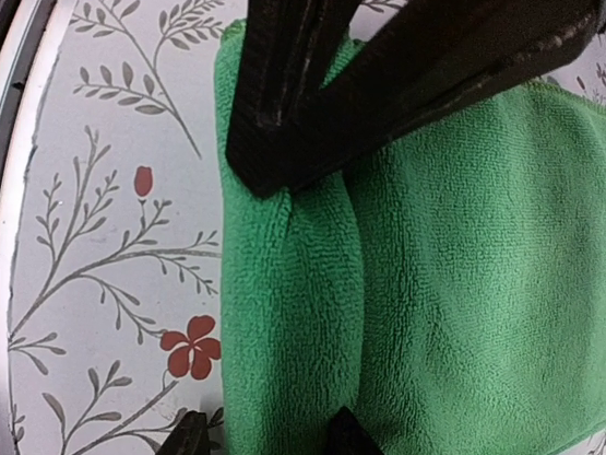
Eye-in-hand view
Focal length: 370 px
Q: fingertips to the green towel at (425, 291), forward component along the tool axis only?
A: 0.017 m
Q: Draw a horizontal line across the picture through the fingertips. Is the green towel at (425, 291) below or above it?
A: above
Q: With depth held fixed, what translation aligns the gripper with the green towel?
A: 0.044 m to the right, then 0.033 m up
